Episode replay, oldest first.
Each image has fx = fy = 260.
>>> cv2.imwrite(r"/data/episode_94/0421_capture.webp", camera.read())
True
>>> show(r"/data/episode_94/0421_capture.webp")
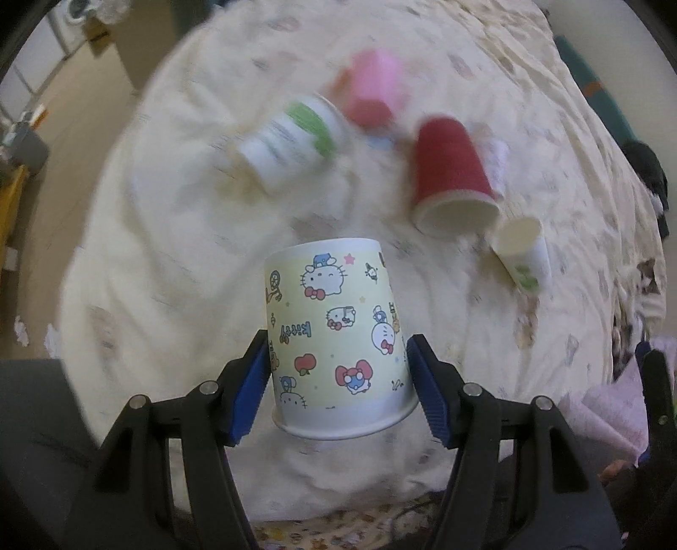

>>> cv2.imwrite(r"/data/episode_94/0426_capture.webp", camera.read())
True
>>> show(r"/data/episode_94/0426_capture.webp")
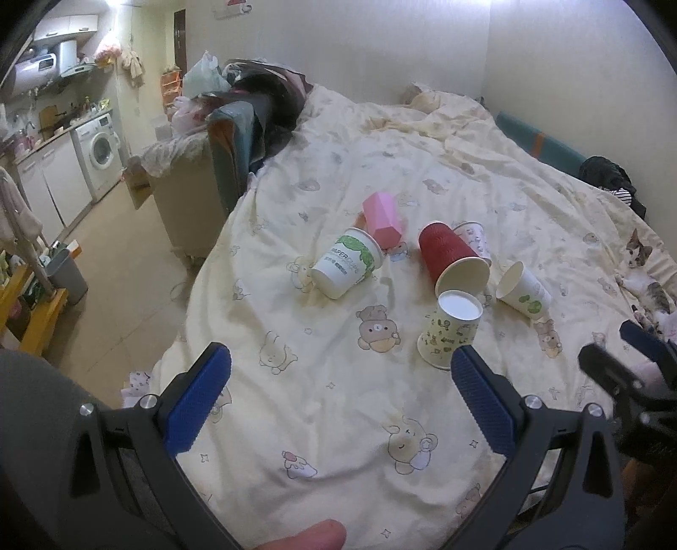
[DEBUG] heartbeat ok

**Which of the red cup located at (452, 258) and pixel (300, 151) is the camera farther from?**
pixel (300, 151)

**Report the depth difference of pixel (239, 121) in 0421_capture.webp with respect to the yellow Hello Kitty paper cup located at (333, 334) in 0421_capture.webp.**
130 millimeters

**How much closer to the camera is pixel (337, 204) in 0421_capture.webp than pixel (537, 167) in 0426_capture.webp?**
507 millimeters

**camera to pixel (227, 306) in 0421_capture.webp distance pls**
197 millimeters

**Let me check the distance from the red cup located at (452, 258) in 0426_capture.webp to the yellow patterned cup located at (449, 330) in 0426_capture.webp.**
111 millimeters

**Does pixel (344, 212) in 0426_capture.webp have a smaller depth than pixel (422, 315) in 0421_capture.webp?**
nope

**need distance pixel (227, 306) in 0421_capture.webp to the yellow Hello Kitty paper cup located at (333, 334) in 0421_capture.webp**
142 millimeters

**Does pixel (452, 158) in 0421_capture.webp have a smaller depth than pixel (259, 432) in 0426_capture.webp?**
nope

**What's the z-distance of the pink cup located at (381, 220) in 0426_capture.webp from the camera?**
417 millimeters

